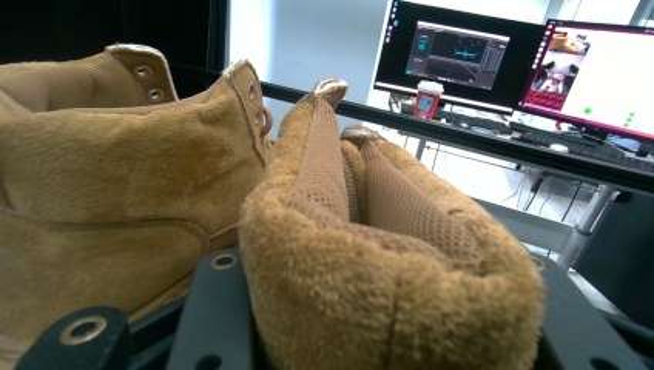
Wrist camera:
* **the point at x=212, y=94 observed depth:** 5.5 inches
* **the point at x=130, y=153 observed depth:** 4.5 inches
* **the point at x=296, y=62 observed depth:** 59.3 inches
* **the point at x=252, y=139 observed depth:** 6.7 inches
